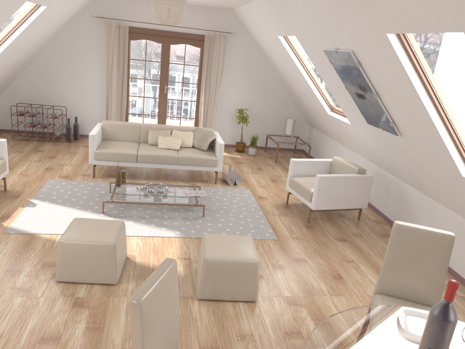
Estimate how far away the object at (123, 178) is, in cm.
502.5
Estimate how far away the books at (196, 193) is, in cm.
502.4
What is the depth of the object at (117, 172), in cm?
488.2
